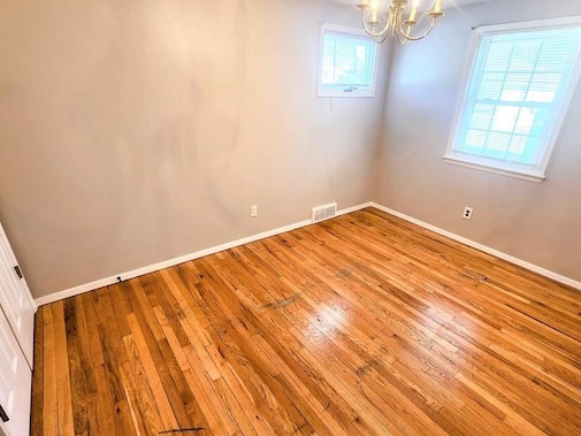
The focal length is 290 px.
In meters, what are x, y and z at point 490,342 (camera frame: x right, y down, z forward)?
(1.38, 0.85, 1.91)

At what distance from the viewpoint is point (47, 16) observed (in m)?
1.80

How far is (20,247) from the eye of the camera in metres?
2.09

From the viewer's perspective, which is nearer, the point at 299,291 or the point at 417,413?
the point at 417,413

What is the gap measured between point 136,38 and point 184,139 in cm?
72

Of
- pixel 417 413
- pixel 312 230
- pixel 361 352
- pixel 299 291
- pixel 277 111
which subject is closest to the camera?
pixel 417 413

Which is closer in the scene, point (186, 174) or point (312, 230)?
point (186, 174)

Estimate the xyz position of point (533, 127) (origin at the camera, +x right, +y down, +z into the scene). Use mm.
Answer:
(2182, -813, 2515)

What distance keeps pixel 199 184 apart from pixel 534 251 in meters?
3.20

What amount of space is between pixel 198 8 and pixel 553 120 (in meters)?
2.99

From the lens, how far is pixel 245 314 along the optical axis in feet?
7.09

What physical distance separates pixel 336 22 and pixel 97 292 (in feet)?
10.7

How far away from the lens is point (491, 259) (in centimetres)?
289

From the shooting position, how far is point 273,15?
2533 millimetres

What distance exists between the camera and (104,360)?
1806 mm

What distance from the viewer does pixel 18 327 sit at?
174cm

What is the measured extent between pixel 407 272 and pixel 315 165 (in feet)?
5.08

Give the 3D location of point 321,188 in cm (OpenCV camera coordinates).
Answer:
(39, -36, 355)

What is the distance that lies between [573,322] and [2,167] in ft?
13.3

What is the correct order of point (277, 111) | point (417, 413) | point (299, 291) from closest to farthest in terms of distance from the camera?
point (417, 413)
point (299, 291)
point (277, 111)

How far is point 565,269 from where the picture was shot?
8.19 ft

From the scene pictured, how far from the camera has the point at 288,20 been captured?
262 centimetres

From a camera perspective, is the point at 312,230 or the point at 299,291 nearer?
the point at 299,291
